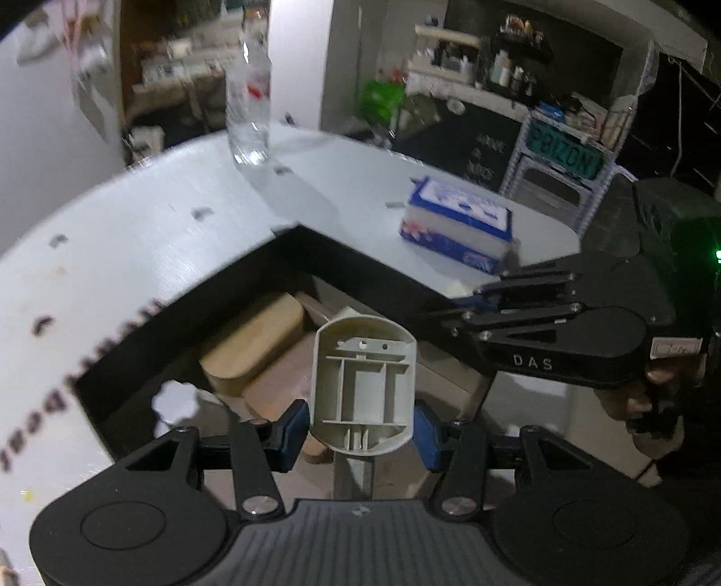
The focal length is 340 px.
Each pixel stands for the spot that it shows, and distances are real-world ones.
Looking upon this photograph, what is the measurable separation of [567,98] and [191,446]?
1795 millimetres

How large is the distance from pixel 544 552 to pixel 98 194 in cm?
62.2

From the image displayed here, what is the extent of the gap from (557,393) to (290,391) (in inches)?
8.71

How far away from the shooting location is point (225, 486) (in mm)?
173

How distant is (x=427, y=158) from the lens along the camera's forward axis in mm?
1500

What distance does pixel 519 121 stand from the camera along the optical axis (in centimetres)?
110.6

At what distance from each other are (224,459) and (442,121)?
166.0 cm

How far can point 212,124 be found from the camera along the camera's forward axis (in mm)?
977

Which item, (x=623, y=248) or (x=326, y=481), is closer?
(x=326, y=481)

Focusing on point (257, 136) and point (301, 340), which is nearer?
point (301, 340)

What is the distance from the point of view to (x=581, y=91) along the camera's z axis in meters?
1.02

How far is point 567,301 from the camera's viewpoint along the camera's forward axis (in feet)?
0.51

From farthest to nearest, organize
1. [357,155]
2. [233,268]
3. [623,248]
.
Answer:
1. [623,248]
2. [357,155]
3. [233,268]

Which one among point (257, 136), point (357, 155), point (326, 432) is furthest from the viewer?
point (357, 155)

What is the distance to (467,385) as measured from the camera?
0.23 m

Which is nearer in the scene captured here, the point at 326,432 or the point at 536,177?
the point at 326,432

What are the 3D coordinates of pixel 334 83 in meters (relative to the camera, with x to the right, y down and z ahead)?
(-0.135, -1.291, 1.423)

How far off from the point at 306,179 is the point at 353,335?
0.38m

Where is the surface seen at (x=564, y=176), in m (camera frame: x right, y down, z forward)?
(0.866, -0.647, 1.128)

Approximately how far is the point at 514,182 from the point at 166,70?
2.57 m

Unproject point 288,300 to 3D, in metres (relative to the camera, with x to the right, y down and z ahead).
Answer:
(-0.053, -0.021, 0.246)

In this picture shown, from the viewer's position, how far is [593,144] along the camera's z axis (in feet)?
3.21

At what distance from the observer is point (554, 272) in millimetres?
188
